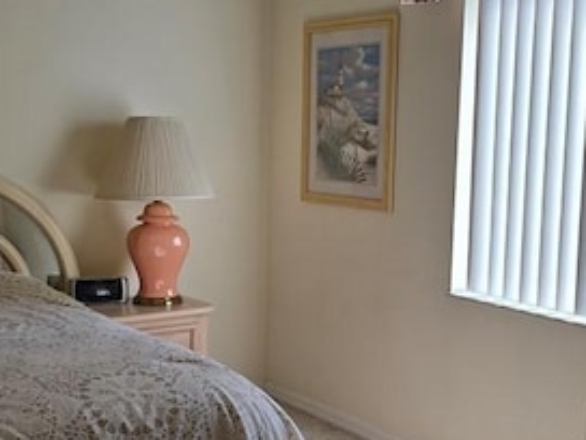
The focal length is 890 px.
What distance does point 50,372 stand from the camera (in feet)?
6.37

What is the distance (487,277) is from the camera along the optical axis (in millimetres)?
3177

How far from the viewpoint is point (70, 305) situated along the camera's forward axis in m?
2.77

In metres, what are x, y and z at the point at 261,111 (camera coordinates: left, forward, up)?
(0.14, 4.24, 0.51)

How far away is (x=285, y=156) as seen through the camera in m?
4.17

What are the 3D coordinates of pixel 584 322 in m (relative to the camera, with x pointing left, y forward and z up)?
(-0.94, 2.78, -0.33)

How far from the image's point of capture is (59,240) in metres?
3.59

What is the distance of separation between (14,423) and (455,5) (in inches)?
86.4

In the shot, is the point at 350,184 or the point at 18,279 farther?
the point at 350,184

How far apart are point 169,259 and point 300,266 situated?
2.30ft

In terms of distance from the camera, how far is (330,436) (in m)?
3.75

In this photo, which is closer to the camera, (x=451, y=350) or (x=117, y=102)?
(x=451, y=350)

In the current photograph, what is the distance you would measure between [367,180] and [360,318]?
58cm

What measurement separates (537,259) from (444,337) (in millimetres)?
529

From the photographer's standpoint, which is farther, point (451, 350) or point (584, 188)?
point (451, 350)

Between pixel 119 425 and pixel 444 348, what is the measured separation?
5.95 ft

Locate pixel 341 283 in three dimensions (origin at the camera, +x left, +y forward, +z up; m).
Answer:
(-0.21, 3.84, -0.28)

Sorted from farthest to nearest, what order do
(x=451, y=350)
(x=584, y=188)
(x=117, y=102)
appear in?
(x=117, y=102) > (x=451, y=350) > (x=584, y=188)

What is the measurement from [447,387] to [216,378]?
5.11 ft

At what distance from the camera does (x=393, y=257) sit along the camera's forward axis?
139 inches

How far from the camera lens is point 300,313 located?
4109mm

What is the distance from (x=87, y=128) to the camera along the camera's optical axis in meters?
3.82

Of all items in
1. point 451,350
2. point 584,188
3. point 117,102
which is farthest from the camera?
point 117,102
